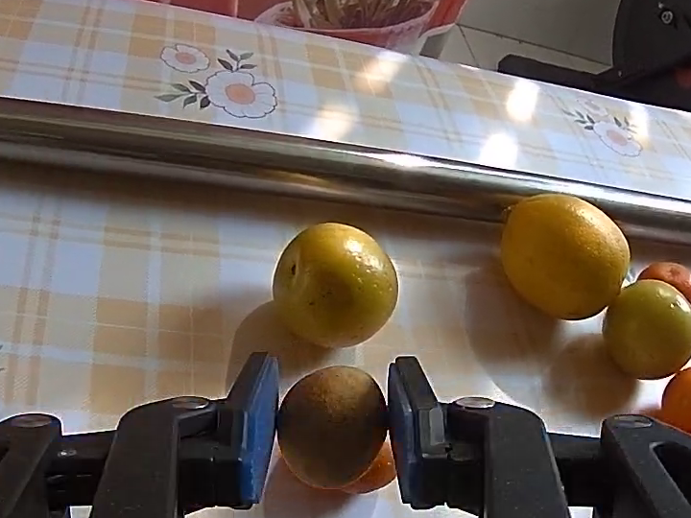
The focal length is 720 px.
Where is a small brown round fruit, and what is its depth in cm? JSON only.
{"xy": [333, 424], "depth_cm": 13.6}
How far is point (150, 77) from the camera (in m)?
0.365
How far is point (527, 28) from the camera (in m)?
1.569
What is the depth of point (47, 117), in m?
0.283
